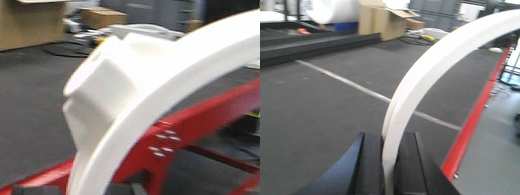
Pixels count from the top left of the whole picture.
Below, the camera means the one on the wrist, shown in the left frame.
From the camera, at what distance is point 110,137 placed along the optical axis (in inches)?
3.77

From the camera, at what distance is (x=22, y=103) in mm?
1194

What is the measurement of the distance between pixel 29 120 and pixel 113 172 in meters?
1.022

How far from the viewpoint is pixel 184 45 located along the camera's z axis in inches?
4.17

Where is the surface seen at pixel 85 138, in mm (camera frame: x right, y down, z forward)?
(-11, 10, 111)

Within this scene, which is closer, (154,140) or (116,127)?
(116,127)

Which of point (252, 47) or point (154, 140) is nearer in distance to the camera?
point (252, 47)

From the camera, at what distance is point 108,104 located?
10.0 centimetres

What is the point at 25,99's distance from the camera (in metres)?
1.238

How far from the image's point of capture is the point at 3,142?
94.9cm

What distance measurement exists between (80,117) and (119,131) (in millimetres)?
18

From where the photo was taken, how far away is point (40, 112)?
3.770 feet

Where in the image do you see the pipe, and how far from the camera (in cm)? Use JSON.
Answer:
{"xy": [120, 88], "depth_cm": 9.9}

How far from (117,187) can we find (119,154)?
2.3 centimetres

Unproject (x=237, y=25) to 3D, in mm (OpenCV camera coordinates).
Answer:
(23, -16, 104)

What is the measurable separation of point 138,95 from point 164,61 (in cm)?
1.1

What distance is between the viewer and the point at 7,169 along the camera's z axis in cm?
84.3
